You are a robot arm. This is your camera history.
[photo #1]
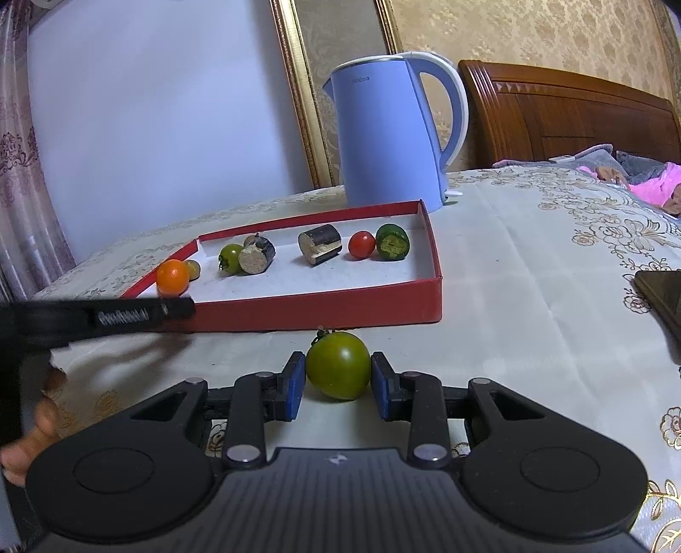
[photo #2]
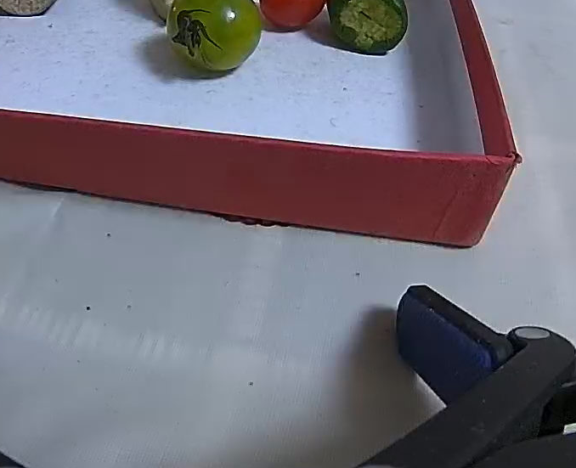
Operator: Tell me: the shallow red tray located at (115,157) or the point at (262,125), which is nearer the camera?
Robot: the shallow red tray located at (115,157)
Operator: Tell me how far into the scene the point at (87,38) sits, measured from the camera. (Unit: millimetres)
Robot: about 242 millimetres
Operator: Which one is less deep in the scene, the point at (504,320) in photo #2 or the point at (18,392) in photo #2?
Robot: the point at (18,392) in photo #2
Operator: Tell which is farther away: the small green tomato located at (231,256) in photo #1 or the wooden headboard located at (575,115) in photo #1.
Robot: the wooden headboard
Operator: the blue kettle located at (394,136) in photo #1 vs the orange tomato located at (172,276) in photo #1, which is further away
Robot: the blue kettle
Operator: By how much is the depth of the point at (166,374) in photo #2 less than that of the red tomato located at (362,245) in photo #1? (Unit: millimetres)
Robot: 165 millimetres
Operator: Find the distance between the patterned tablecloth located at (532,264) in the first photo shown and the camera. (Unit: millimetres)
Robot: about 243 millimetres
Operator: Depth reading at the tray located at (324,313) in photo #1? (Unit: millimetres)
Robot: about 219 millimetres
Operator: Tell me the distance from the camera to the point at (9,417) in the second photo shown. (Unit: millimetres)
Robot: about 130 millimetres
